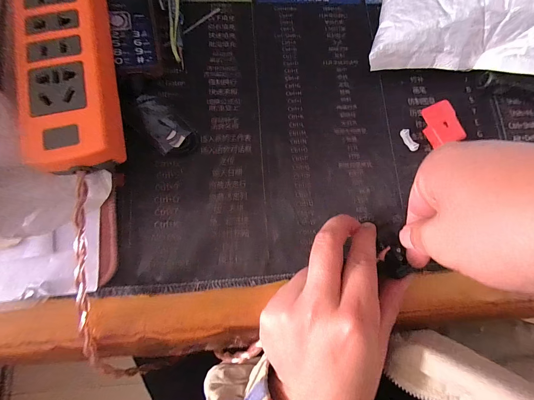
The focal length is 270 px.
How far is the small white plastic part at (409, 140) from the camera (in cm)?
24.1
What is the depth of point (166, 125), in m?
0.219
